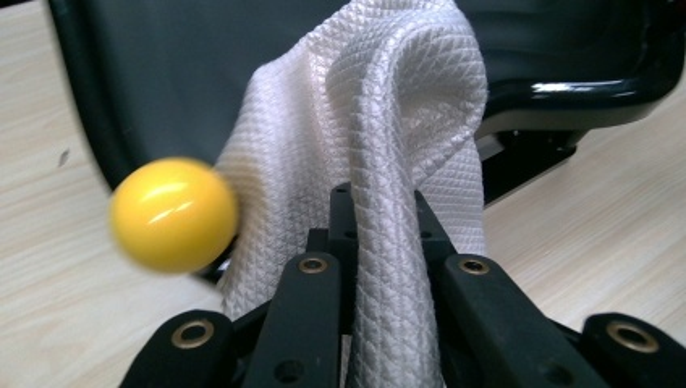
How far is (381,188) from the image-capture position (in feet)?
0.253

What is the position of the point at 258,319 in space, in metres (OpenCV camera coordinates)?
(-0.017, 0.025, 0.069)

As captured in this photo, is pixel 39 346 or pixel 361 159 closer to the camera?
pixel 361 159

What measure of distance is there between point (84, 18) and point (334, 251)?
0.395ft

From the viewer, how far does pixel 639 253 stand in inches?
9.27

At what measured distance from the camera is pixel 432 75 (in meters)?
0.098

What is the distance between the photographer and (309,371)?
49 millimetres

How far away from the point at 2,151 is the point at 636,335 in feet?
1.231

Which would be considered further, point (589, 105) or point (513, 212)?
point (513, 212)

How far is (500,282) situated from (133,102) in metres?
0.132

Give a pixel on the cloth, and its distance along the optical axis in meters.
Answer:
(381,122), 0.083 meters

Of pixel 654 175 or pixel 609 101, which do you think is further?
pixel 654 175

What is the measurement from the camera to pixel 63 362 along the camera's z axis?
0.646ft

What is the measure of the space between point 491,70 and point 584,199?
15.7cm

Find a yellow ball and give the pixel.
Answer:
[173,214]

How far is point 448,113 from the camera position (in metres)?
0.109

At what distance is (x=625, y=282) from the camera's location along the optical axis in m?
0.226

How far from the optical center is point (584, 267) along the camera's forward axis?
0.230 m

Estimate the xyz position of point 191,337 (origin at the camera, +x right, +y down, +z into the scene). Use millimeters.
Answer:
(-26, 25, 60)
